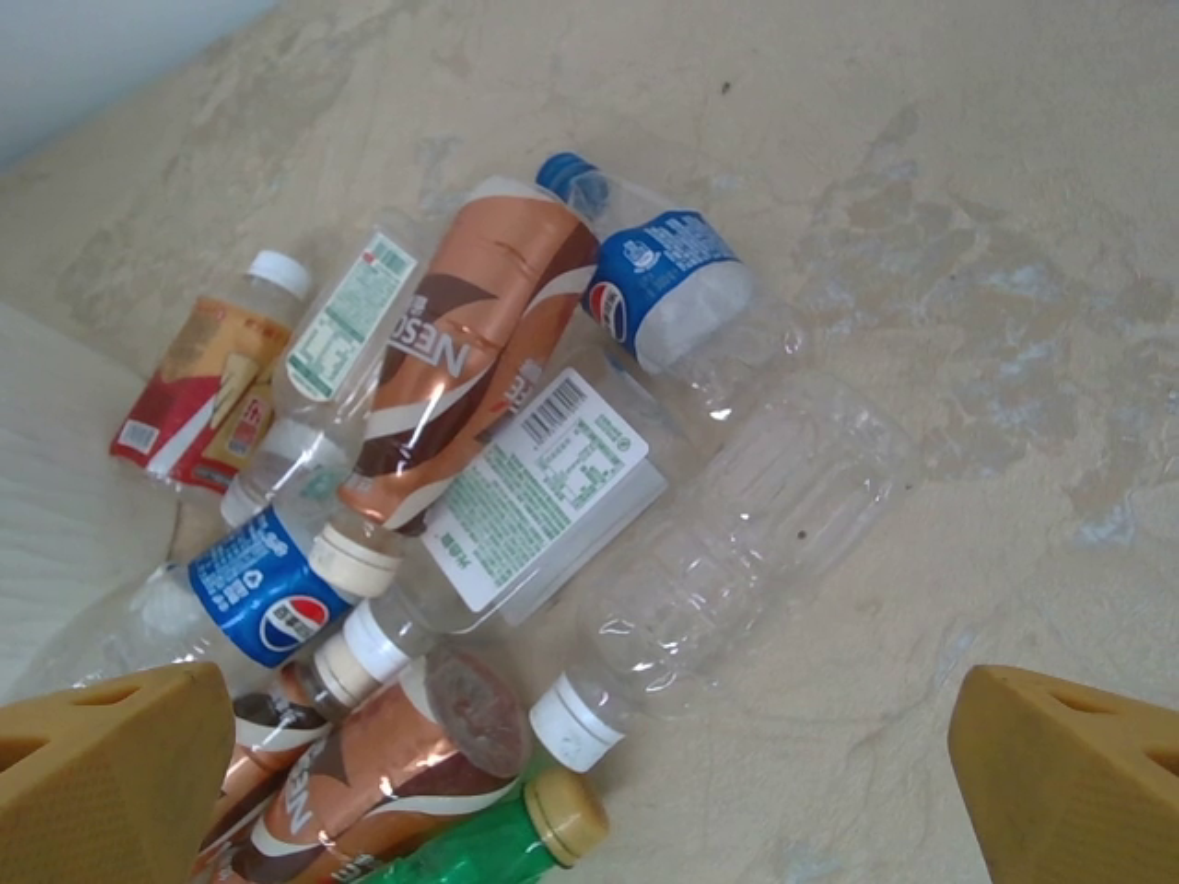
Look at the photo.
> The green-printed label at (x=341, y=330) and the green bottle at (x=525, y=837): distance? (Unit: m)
0.212 m
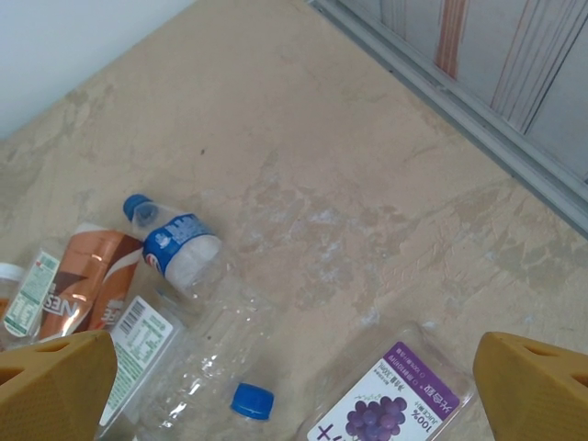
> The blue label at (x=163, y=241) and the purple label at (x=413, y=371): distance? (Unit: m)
0.233 m
